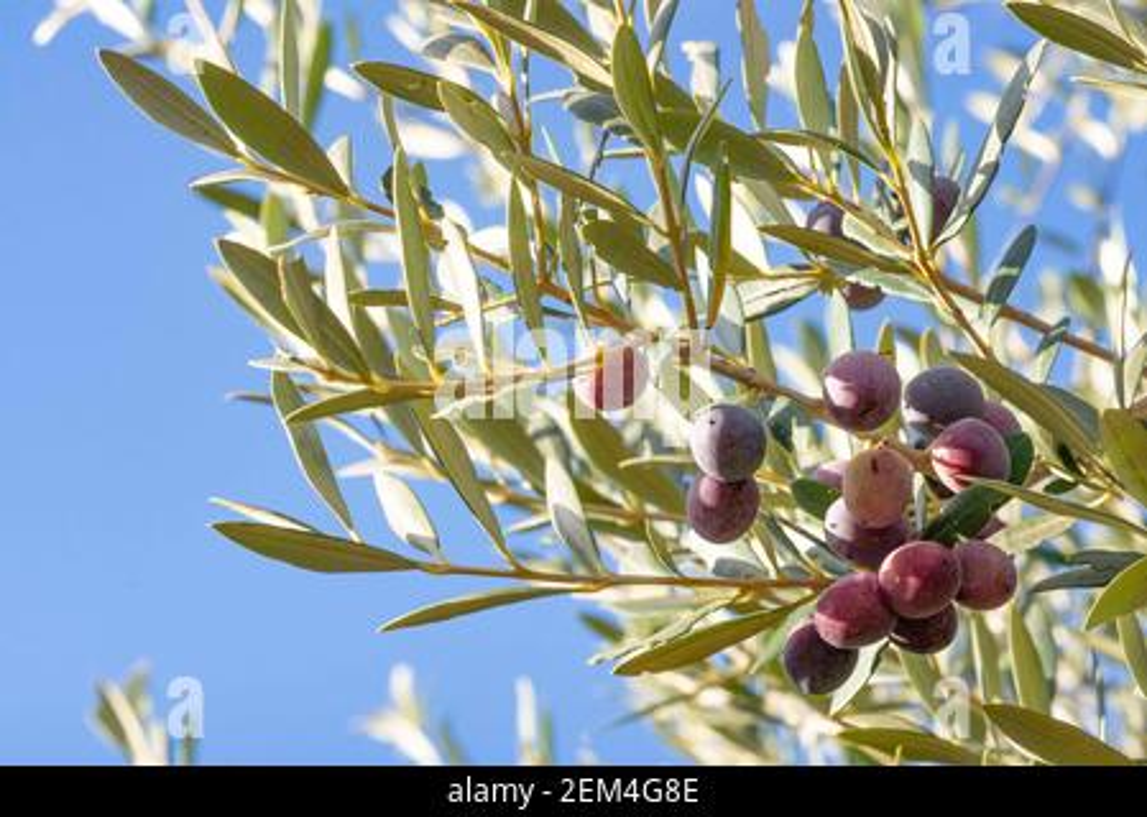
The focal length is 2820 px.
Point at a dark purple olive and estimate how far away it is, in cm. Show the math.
Position in the image: (816, 662)
Endpoints: (788, 642), (846, 680)
Apparent span = √((846 − 788)² + (680 − 642)²) = 69 px
Real span ≈ 1.8 cm
Depth = focal length × real span ÷ apparent span = 2820 × 1.8 ÷ 69 = 73.6 cm
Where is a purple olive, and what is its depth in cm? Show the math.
Position in the image: (877, 488)
Endpoints: (872, 527), (882, 448)
Apparent span = √((882 − 872)² + (527 − 448)²) = 80 px
Real span ≈ 2.0 cm
Depth = focal length × real span ÷ apparent span = 2820 × 2.0 ÷ 80 = 70.5 cm
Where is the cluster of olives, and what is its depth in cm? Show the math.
Position in the image: (882, 529)
Endpoints: (836, 688), (936, 368)
Apparent span = √((936 − 836)² + (688 − 368)²) = 335 px
Real span ≈ 8.4 cm
Depth = focal length × real span ÷ apparent span = 2820 × 8.4 ÷ 335 = 70.7 cm
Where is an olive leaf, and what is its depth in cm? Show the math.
Position in the image: (312, 550)
Endpoints: (215, 529), (417, 568)
Apparent span = √((417 − 215)² + (568 − 529)²) = 206 px
Real span ≈ 5.2 cm
Depth = focal length × real span ÷ apparent span = 2820 × 5.2 ÷ 206 = 71.2 cm
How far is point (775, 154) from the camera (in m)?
0.736
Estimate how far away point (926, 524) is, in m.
0.717
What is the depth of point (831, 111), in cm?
79.4
